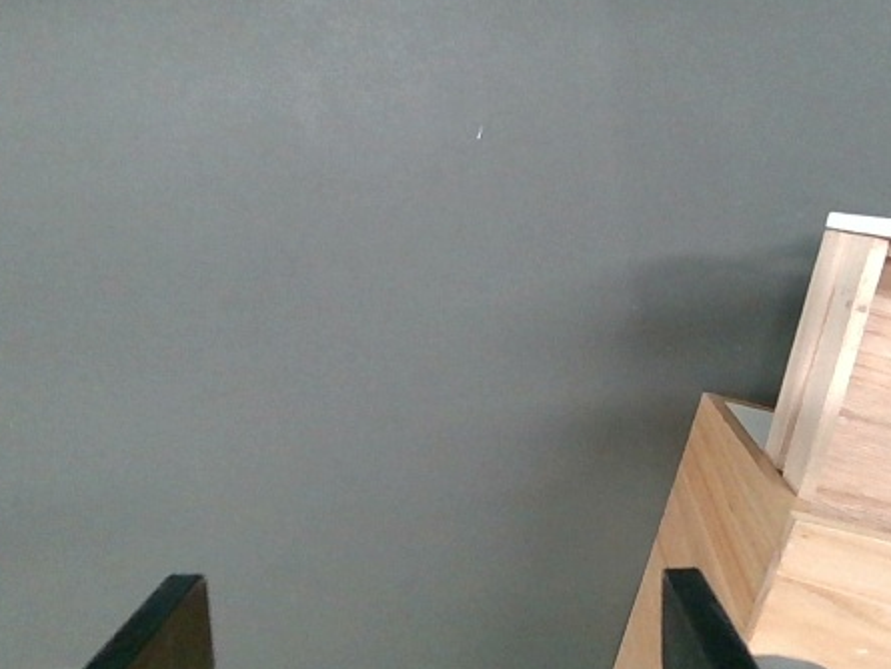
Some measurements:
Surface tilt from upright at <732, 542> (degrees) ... 1
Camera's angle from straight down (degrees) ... 16
